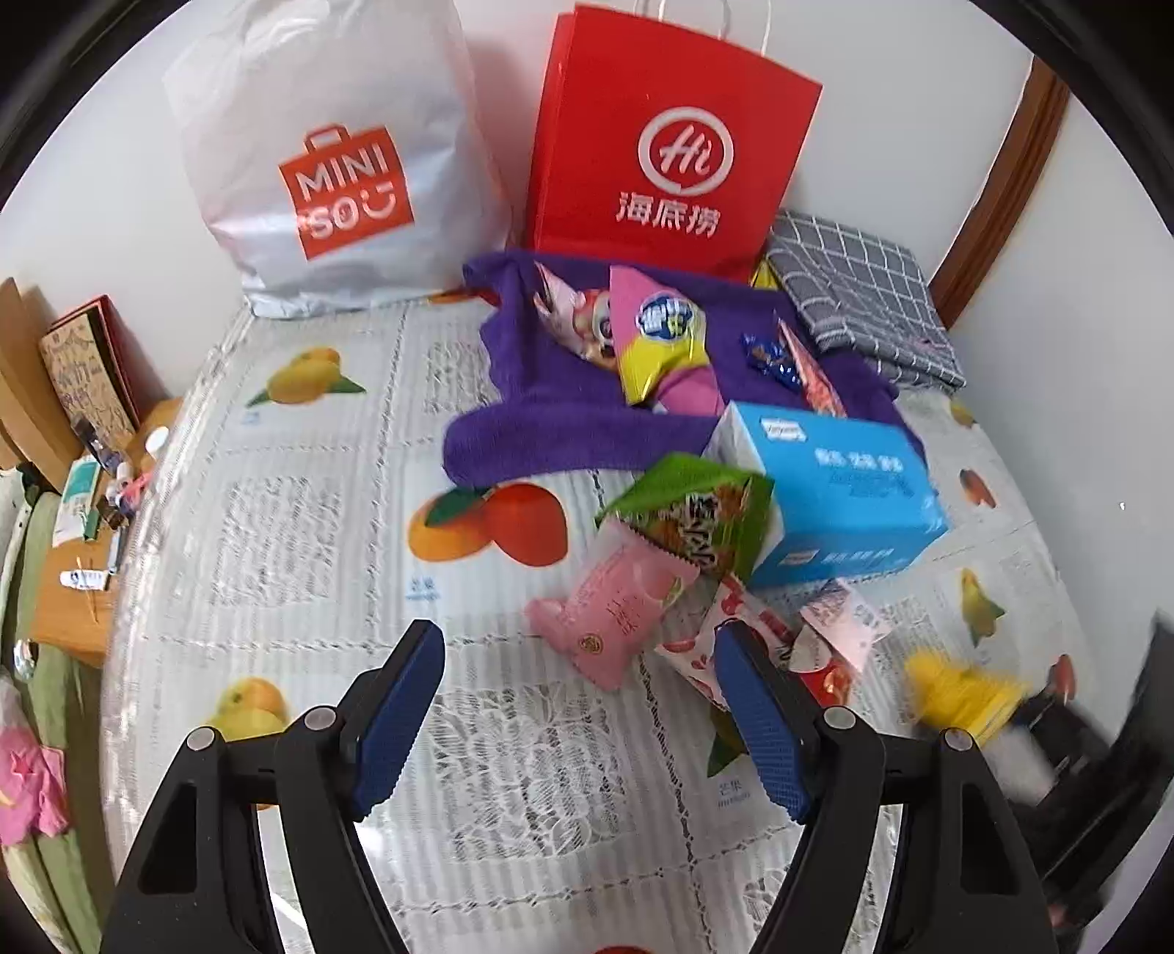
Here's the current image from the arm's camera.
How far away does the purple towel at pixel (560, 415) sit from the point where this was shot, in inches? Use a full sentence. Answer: The purple towel at pixel (560, 415) is at a depth of 9.3 in.
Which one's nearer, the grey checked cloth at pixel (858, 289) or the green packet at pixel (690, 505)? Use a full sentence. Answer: In the comparison between the grey checked cloth at pixel (858, 289) and the green packet at pixel (690, 505), the closer to the camera is the green packet.
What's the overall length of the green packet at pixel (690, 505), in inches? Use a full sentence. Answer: The maximum extent of the green packet at pixel (690, 505) is roughly 2.8 in.
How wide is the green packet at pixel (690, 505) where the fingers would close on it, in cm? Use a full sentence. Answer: The green packet at pixel (690, 505) is roughly 5.0 cm across.
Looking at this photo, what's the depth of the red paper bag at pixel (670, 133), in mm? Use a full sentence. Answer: The red paper bag at pixel (670, 133) is at a depth of 264 mm.
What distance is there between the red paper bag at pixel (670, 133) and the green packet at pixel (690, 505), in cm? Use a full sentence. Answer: Taking depth into account, the red paper bag at pixel (670, 133) and the green packet at pixel (690, 505) are 30.5 cm apart.
